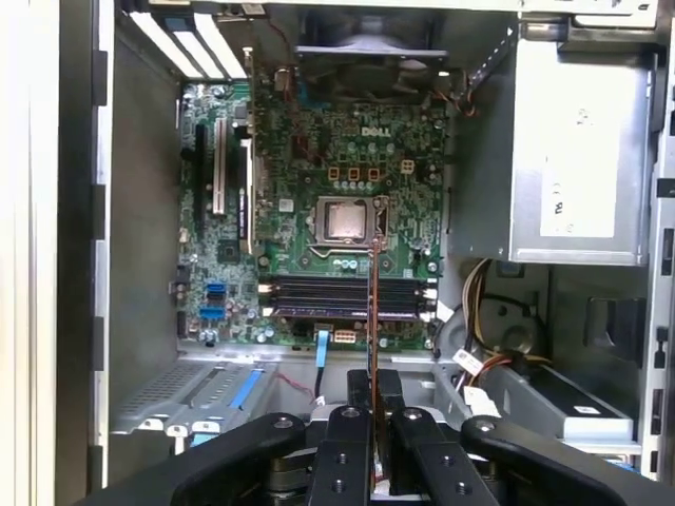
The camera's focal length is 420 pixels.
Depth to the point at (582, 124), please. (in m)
about 0.241 m

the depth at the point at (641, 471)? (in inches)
about 9.4 in

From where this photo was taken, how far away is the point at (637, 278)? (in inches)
about 10.0 in

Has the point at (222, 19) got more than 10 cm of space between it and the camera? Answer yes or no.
yes

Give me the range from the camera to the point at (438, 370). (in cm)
about 37.9 cm

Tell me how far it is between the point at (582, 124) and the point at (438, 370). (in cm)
about 23.3 cm

